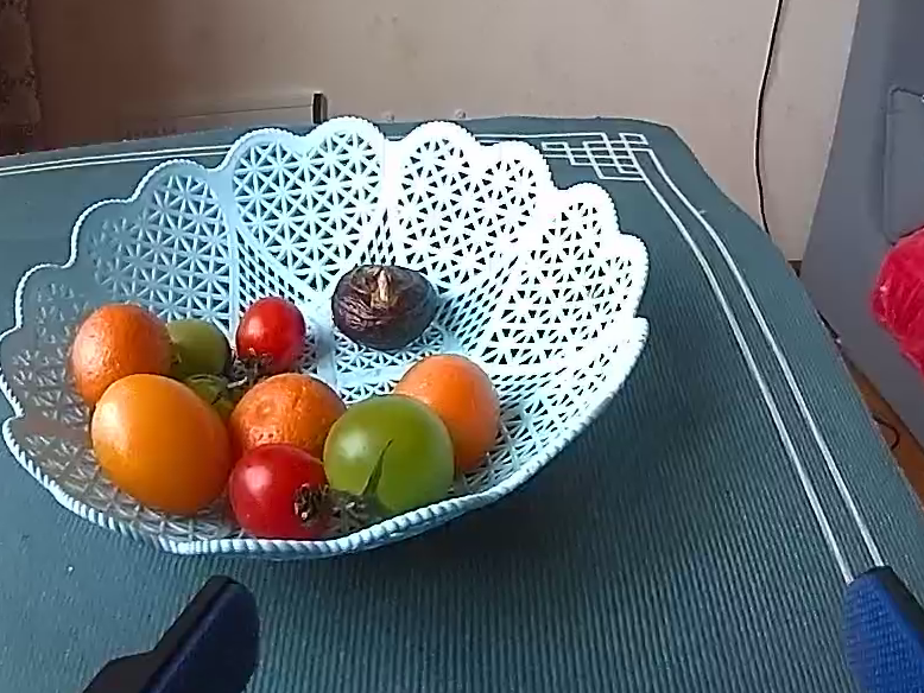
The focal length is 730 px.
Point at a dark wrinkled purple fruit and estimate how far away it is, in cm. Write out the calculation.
Location: (381, 307)
Edges: (333, 292), (430, 320)
Apparent size = √((430 − 333)² + (320 − 292)²) = 101 px
Actual size ≈ 3.8 cm
Distance from the camera = focal length × actual size / apparent size = 730 × 3.8 / 101 = 27.5 cm
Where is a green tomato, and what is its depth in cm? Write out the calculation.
Location: (394, 436)
Edges: (333, 426), (453, 478)
Apparent size = √((453 − 333)² + (478 − 426)²) = 131 px
Actual size ≈ 3.4 cm
Distance from the camera = focal length × actual size / apparent size = 730 × 3.4 / 131 = 18.9 cm
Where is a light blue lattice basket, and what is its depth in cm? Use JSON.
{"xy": [533, 269], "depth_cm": 28.0}
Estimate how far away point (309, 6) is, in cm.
120.8
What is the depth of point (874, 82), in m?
1.38
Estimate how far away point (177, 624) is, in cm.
9.1
